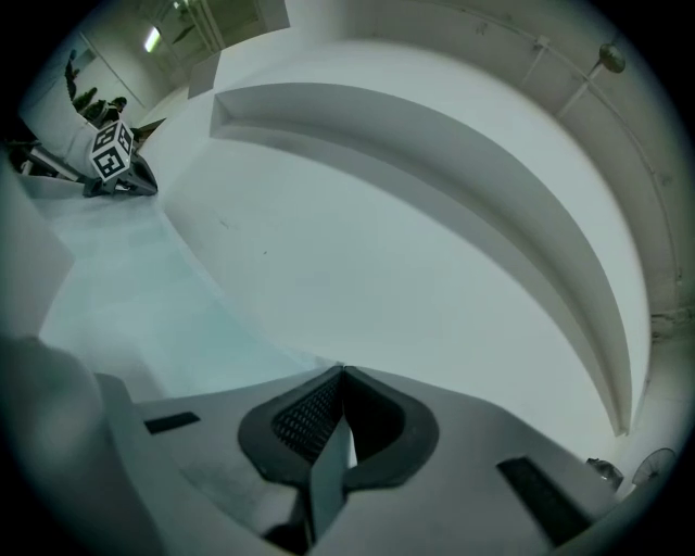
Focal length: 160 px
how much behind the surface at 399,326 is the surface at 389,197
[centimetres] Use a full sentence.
The range offset of the surface at 389,197 beyond the surface at 399,326 is 5.4 cm.
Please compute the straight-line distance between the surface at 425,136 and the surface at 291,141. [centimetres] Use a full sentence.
Measured in 3D, the distance from the surface at 425,136 to the surface at 291,141 is 40.1 cm.
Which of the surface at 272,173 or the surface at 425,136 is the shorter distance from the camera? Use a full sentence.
Checking the surface at 272,173 against the surface at 425,136, the one with less depth is the surface at 425,136.
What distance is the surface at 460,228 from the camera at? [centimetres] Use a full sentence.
Seen from the camera, the surface at 460,228 lies at a depth of 33.7 cm.
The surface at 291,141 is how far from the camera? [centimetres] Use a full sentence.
The camera depth at the surface at 291,141 is 42.0 cm.
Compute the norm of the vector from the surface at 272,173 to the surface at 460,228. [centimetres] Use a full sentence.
The surface at 460,228 lies at a distance from the surface at 272,173 of about 52.5 cm.
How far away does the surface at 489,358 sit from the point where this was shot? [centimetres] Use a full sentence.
The distance between the camera and the surface at 489,358 comes out to 28.0 cm.
